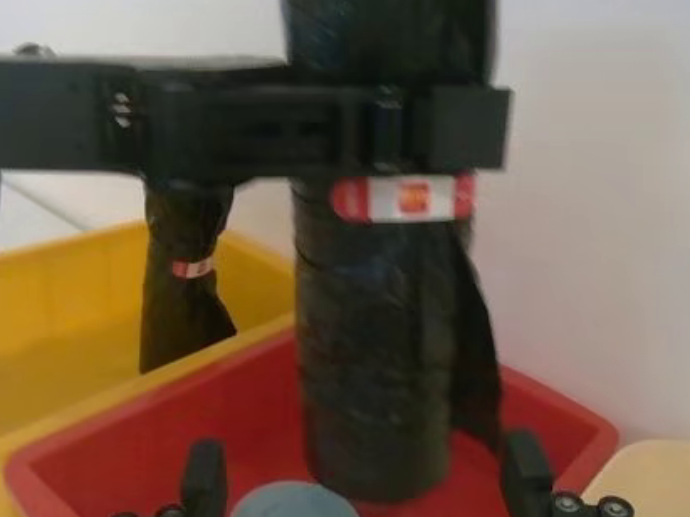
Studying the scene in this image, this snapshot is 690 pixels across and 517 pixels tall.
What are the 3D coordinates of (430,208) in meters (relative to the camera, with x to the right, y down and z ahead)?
(0.020, -0.011, 0.155)

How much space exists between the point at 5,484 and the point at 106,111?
0.17 m

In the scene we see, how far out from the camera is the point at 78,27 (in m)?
0.57

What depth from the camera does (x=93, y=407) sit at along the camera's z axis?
0.29 meters

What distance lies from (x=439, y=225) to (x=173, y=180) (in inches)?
2.47

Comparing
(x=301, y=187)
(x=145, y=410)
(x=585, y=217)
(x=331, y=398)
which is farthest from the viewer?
(x=585, y=217)

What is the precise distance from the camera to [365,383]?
0.18 meters

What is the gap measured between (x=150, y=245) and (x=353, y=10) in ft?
0.90

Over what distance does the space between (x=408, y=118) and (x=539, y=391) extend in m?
0.27

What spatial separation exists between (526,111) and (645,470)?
0.624 ft

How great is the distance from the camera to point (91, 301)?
17.82 inches

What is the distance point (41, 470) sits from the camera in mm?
260

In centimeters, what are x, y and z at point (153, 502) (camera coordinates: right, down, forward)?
(-9.6, 12.3, 32.2)

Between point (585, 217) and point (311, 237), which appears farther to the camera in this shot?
point (585, 217)

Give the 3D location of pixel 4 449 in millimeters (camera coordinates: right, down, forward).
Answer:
(-139, 77, 260)

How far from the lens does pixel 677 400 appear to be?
33.4cm

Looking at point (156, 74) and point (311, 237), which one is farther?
point (311, 237)

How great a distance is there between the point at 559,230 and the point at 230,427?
0.20 m

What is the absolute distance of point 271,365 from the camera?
36.3cm

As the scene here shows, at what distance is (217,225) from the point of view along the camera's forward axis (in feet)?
1.25

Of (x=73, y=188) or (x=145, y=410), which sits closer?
(x=145, y=410)

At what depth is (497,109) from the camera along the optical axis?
137mm

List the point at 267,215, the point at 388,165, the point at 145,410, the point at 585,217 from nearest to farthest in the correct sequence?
1. the point at 388,165
2. the point at 145,410
3. the point at 585,217
4. the point at 267,215
